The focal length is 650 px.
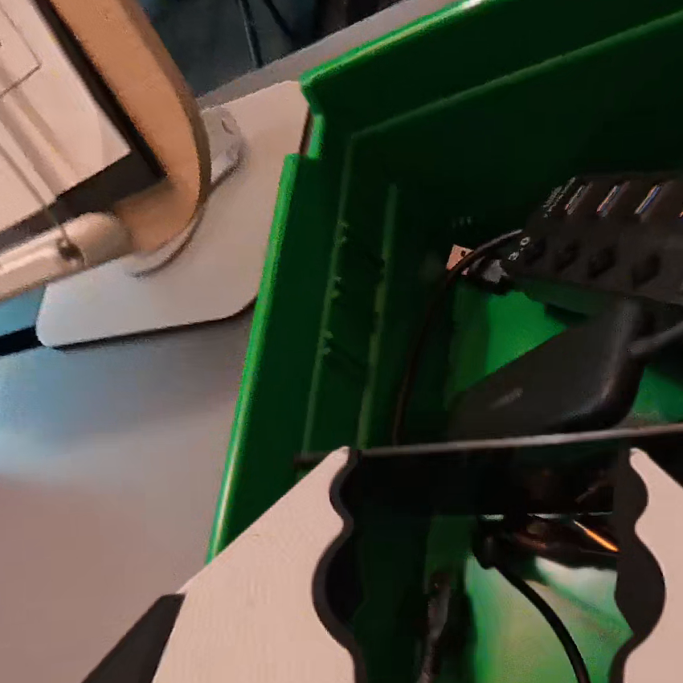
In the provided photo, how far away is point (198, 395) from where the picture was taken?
410 millimetres

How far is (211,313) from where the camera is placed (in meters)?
0.430

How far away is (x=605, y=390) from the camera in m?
0.161

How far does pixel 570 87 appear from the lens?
9.65 inches

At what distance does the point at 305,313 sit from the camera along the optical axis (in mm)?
244

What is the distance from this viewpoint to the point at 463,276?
0.314 metres

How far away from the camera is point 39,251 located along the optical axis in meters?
0.331

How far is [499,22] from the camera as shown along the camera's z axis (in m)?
0.237

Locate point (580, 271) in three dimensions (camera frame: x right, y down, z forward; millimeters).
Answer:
(83, -22, 219)

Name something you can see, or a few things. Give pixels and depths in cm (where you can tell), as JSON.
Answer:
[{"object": "thin black cable", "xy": [580, 681]}, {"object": "smaller black hub", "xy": [555, 383], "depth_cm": 18.2}]
